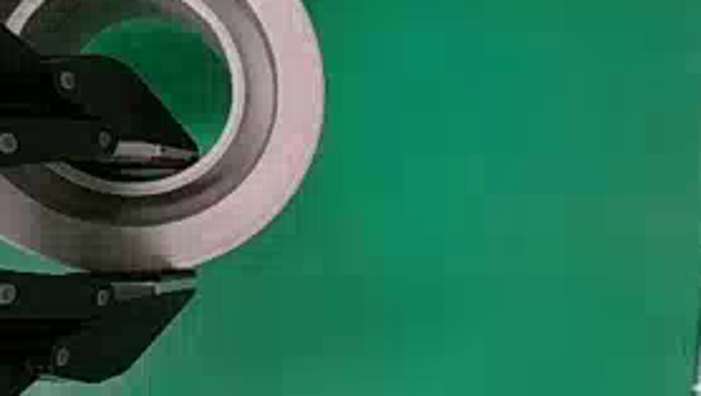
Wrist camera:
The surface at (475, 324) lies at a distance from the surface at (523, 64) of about 17.2 cm.
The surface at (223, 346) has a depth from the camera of 27.7 cm.
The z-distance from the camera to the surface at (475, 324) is 35.5 cm.
